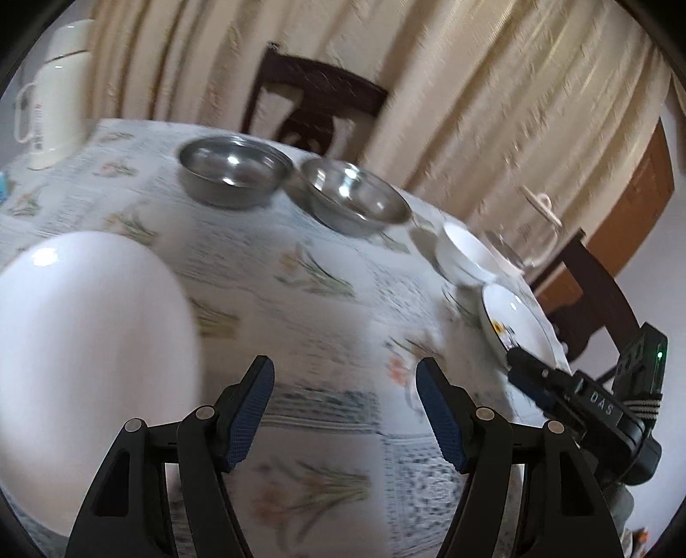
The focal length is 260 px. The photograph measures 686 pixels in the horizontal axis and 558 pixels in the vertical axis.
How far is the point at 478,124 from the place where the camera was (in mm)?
653

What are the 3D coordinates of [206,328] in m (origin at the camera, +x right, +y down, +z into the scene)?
(-0.099, 0.027, 0.171)

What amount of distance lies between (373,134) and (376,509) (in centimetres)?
71.5

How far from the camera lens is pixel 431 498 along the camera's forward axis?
5.75 inches

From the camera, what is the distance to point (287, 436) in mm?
147

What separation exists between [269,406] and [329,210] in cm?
22.0

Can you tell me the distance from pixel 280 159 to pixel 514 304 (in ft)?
1.369

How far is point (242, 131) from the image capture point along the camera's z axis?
24.46 inches

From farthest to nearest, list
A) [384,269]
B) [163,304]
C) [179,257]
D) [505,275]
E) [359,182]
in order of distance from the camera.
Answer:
[505,275]
[359,182]
[384,269]
[179,257]
[163,304]

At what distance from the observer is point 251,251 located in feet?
0.794

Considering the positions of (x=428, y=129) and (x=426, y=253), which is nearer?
(x=426, y=253)

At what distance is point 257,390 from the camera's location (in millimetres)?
91

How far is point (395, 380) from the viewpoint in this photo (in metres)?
0.213

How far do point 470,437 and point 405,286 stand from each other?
255 mm

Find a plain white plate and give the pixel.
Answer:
(92,344)

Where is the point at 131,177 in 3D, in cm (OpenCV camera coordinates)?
(-27.4, -14.6, 23.4)

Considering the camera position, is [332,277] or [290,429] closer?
[290,429]

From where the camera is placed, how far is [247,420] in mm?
78
